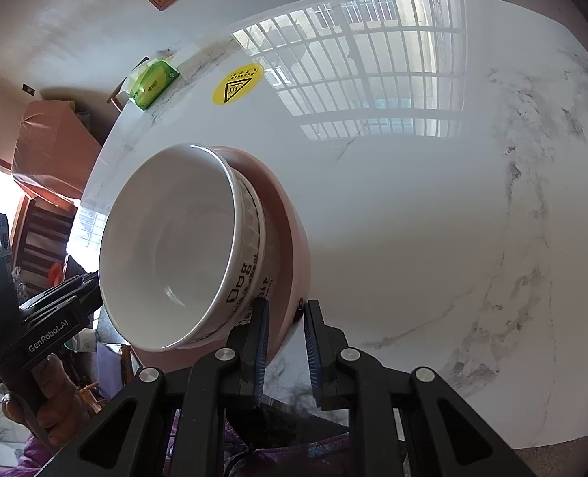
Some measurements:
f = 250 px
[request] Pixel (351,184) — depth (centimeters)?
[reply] 21.3 cm
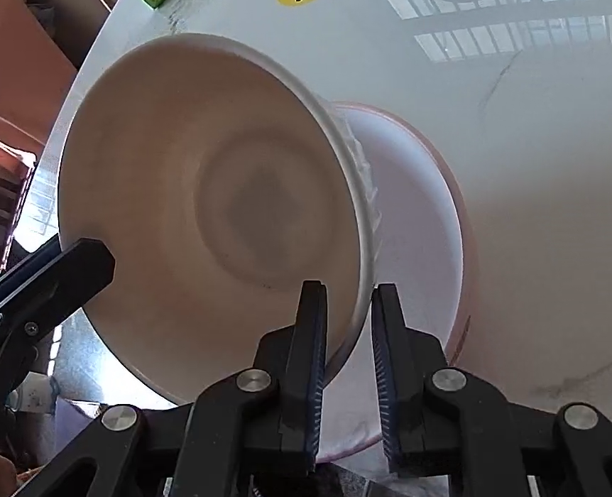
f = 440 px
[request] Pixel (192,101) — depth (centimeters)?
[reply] 14.1 cm
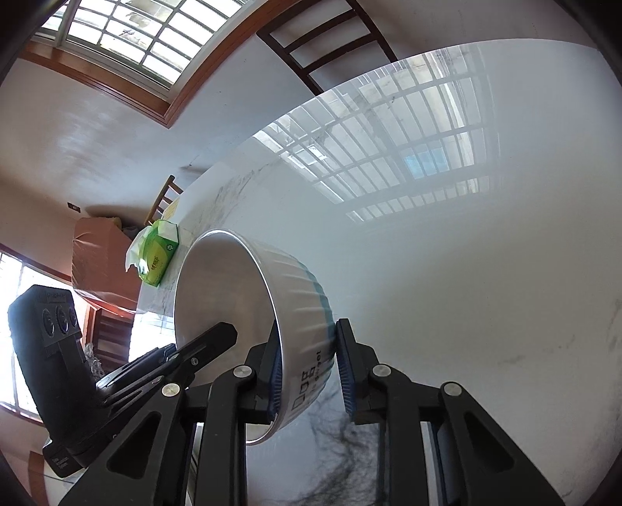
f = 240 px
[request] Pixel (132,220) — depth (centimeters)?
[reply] 185.8 cm
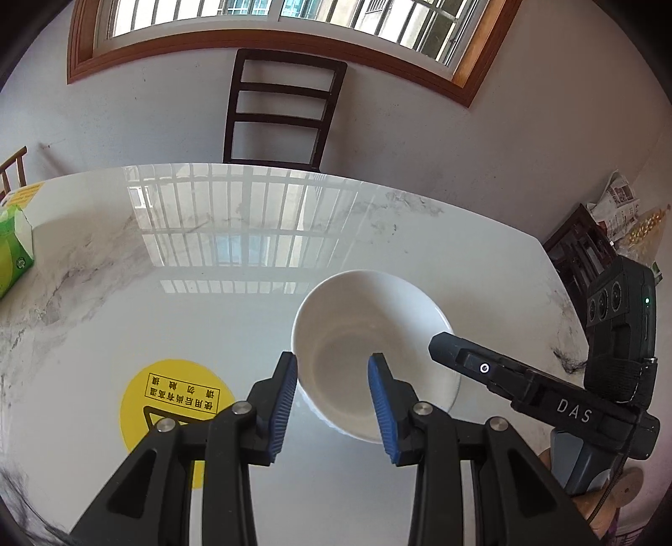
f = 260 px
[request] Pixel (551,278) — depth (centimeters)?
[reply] 41.3 cm
